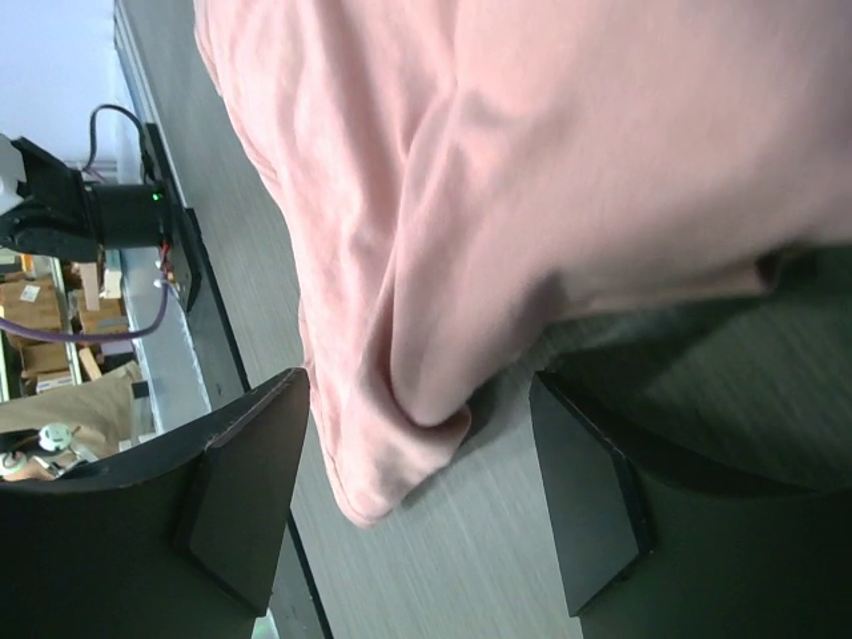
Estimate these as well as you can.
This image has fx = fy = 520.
Compute the lateral displacement of the pink cloth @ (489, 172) from the center of the fingertips. In inches, please. Answer in JSON. Use signs: + is right.

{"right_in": 0.7}

How far does the arm still need to advance before the fingertips are even with the pink cloth? In inches, please. Answer in JSON.

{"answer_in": 0.8}

